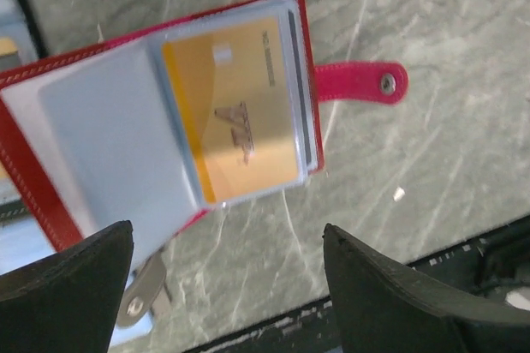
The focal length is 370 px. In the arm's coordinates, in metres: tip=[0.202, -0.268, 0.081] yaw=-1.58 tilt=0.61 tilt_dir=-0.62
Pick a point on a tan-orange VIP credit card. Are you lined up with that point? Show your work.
Tan-orange VIP credit card: pixel (223, 64)
Where the gripper would land if it went straight down: (192, 183)
Offset right in the image: about 0.015 m
Offset up in the image: about 0.060 m
Image right, in the arm's axes = (cos(yaw), sin(yaw)) = (cos(-1.58), sin(-1.58)) = (-0.009, -1.000)
Image up, in the arm's axes = (-sin(yaw), cos(yaw)) = (1.000, -0.009)
Move = offset right * image right + offset up * image up = 0.015 * (-0.009, -1.000) + 0.060 * (1.000, -0.009) = (0.060, -0.016) m
New position = tip + move = (0.202, -0.268) + (0.060, -0.016) = (0.262, -0.284) m
Length of the move = sqrt(0.060^2 + (-0.016)^2) = 0.062 m
Lined up (within 0.02 m)? 0.062 >= 0.02, so no
